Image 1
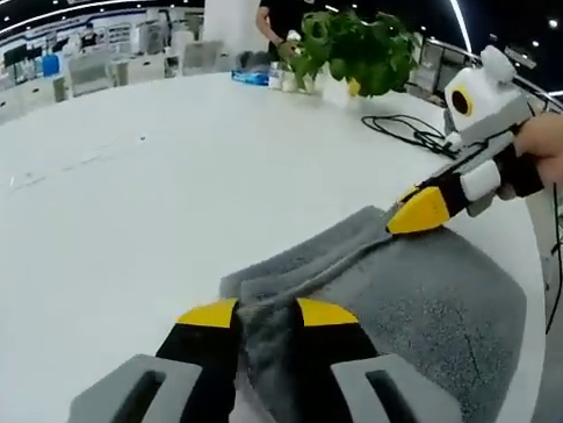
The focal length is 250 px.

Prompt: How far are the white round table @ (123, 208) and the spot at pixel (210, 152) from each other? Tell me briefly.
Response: It comes to 14.6 cm.

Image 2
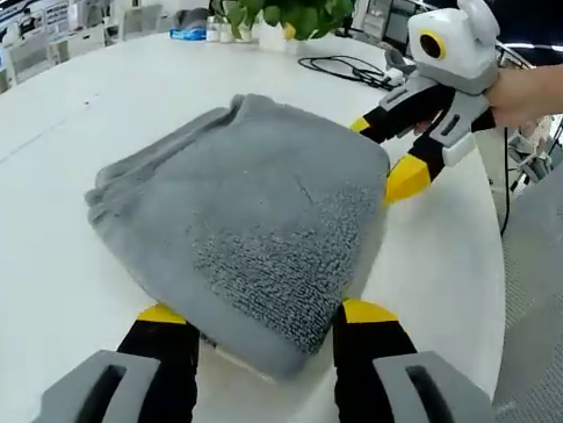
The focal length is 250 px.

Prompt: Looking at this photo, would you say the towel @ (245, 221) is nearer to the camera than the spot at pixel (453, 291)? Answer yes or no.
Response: Yes

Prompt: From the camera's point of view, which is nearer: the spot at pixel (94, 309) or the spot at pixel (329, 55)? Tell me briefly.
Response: The spot at pixel (94, 309).

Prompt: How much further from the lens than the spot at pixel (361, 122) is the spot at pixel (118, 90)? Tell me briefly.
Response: The spot at pixel (118, 90) is 8.9 cm farther back.

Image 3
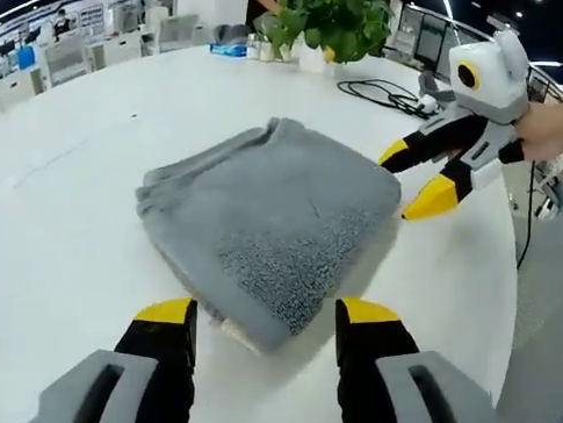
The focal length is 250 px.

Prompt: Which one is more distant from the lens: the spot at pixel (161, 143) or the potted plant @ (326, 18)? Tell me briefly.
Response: My answer is the potted plant @ (326, 18).

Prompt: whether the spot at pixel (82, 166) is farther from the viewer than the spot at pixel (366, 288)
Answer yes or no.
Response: Yes

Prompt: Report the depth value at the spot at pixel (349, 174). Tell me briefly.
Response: It's roughly 20.0 cm from the lens.

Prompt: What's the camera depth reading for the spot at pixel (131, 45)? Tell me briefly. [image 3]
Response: Close to 171.9 cm.

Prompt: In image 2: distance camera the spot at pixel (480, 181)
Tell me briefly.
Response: Approximately 28.9 cm.

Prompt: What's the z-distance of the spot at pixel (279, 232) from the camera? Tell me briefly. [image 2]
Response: Its depth is about 12.5 cm.

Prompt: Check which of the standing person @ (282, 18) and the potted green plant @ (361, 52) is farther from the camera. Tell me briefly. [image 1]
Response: I think the standing person.

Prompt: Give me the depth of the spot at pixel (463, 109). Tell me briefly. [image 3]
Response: The depth is 19.0 cm.

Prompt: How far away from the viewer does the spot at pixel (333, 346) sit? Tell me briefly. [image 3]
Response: I'd say 14.4 cm.

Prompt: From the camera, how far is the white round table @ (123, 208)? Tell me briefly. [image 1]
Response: It's roughly 20.5 cm from the lens.

